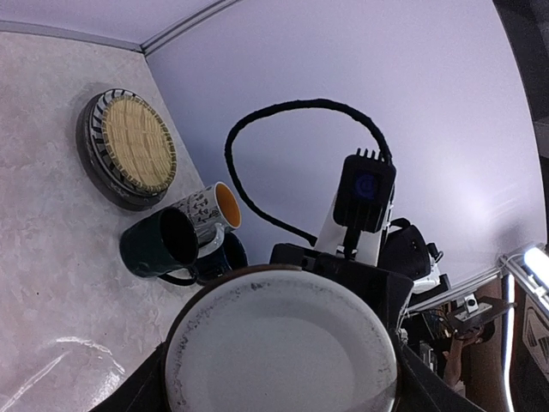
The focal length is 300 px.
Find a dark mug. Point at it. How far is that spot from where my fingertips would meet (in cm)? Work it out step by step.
Where the fingertips would meet: pixel (279, 356), depth ≈ 9.4 cm
Dark mug: pixel (159, 246), depth ≈ 37.2 cm
Ahead = object depth − fingertip depth = 37.2 − 9.4 = 27.8 cm
Right of the fingertips ≈ -15.2 cm
Down from the fingertips ≈ 0.1 cm
Straight-line distance = √(ahead² + right² + down²) = √(27.8² + (-15.2)² + 0.1²) = 31.7 cm
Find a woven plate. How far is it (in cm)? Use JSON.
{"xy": [138, 139], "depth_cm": 47.9}
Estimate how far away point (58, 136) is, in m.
0.34
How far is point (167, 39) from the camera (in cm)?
68.2
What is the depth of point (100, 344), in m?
0.30
